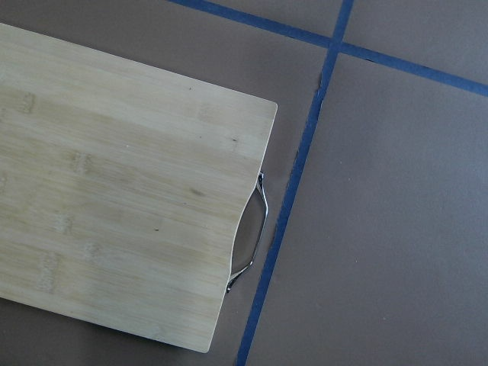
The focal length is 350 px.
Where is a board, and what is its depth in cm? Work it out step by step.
Pixel: (131, 159)
Endpoints: (68, 315), (139, 63)
Apparent size = √((139 − 68)² + (315 − 63)²) = 262 px
Actual size ≈ 24.1 cm
Distance = focal length × actual size ÷ apparent size = 350 × 24.1 ÷ 262 = 32.2 cm
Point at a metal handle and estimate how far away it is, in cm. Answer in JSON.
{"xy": [260, 187], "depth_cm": 33.4}
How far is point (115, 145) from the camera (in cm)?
32.1
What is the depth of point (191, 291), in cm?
32.5
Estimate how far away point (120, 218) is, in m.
0.321
